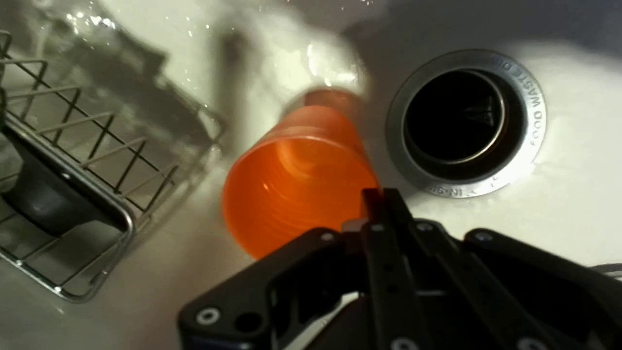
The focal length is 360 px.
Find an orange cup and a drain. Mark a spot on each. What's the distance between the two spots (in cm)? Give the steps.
Orange cup: at (299, 178), depth ≈ 23.9 cm
Drain: at (467, 119), depth ≈ 28.0 cm
Difference in the image plane ≈ 13.8 cm
Depth difference = 28.0 - 23.9 = 4.1 cm
Total distance = sqrt(difference in the image plane^2 + depth difference^2) = sqrt(13.8^2 + 4.1^2) = 14.4 cm
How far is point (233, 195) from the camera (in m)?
0.173
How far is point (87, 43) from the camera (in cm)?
27.5
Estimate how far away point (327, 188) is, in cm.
23.3
